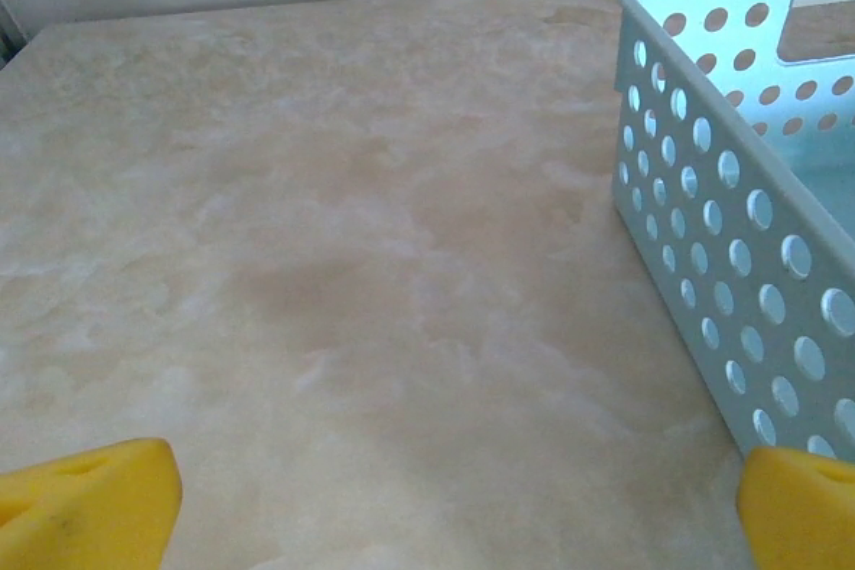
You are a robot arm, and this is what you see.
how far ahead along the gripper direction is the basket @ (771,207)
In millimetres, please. 42
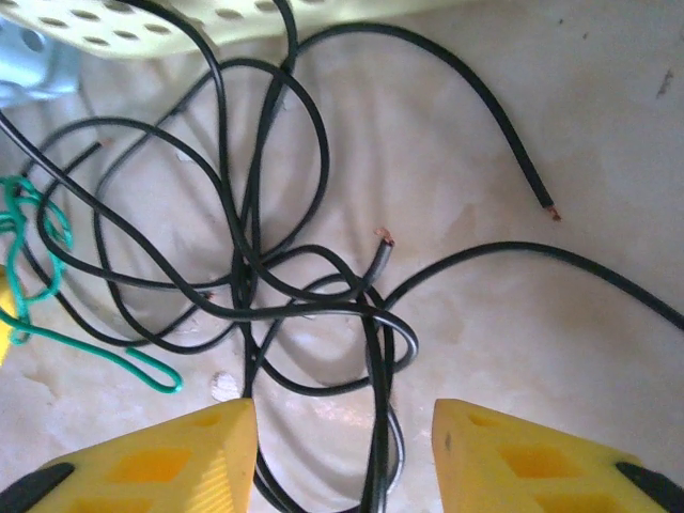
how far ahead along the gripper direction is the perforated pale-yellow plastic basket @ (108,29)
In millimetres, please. 98
